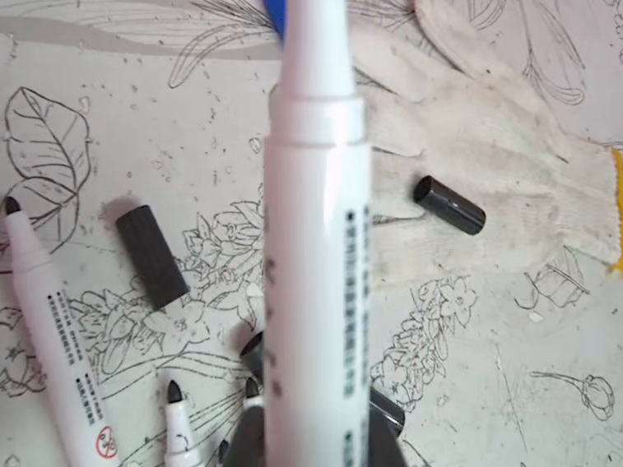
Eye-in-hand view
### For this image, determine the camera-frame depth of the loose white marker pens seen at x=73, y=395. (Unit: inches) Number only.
7.2

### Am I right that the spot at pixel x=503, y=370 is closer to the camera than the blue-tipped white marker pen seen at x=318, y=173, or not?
No

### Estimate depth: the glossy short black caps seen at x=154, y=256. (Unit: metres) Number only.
0.203

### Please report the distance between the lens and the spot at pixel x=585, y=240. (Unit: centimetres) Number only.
30.6

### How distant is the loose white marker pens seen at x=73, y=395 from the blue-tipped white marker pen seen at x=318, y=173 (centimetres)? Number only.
14.9

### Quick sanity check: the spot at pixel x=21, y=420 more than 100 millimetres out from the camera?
Yes

